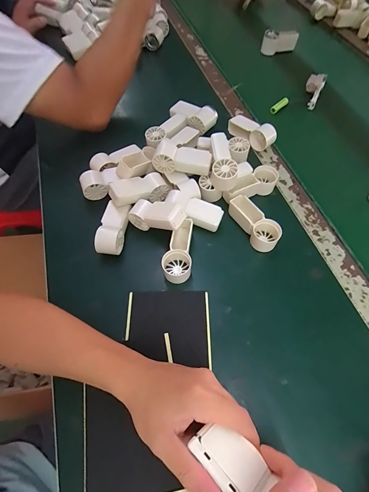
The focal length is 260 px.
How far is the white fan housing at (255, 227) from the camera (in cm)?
39.8
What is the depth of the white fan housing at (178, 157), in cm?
43.3
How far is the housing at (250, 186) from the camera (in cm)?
43.5
